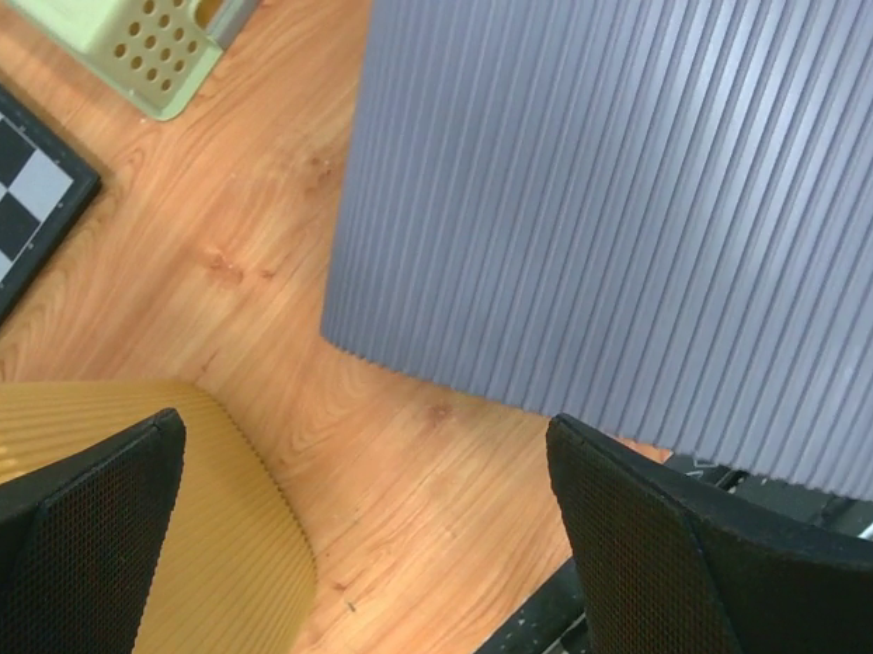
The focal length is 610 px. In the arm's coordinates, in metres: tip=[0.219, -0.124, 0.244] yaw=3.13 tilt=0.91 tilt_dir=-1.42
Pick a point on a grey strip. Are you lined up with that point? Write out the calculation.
Grey strip: pixel (642, 237)
Going straight down, the gripper lands at: (444, 381)
Gap right in the image ≈ 0.068 m
Gap up in the image ≈ 0.048 m
Image right, in the arm's axes = (cos(yaw), sin(yaw)) = (cos(3.13), sin(3.13)) = (-1.000, 0.012)
Image up, in the arm's axes = (-sin(yaw), cos(yaw)) = (-0.012, -1.000)
Move = gap right × image right + gap up × image up = 0.068 × (-1.000, 0.012) + 0.048 × (-0.012, -1.000) = (-0.069, -0.047) m
Target = tip + move = (0.219, -0.124) + (-0.069, -0.047) = (0.150, -0.171) m
Distance to move = √((-0.069)² + (-0.047)²) = 0.083 m
Lined up (within 0.02 m)? 0.083 ≥ 0.02, so no
